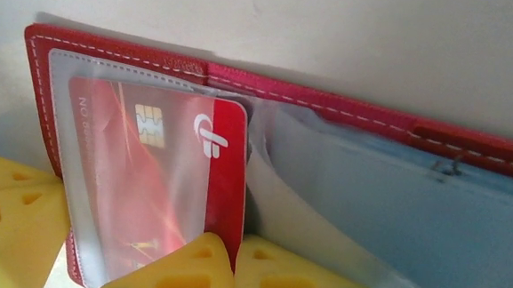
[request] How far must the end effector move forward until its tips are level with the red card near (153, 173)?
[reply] 0.9 cm
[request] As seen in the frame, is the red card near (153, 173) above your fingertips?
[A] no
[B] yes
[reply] B
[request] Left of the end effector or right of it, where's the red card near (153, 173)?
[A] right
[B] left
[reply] B
